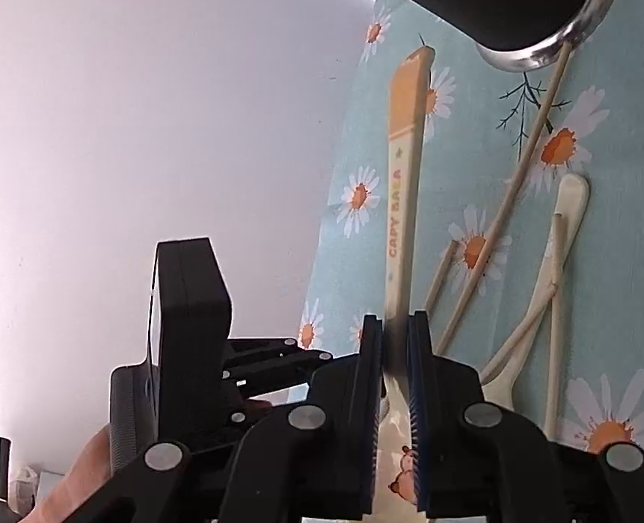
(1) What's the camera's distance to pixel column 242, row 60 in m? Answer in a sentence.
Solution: The depth is 1.45 m.
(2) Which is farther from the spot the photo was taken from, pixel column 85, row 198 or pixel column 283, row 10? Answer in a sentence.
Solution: That's pixel column 283, row 10.
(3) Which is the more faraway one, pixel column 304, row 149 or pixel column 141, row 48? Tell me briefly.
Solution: Farther: pixel column 304, row 149
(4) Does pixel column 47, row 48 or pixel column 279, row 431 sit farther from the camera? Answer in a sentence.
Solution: Pixel column 47, row 48, it's more distant.
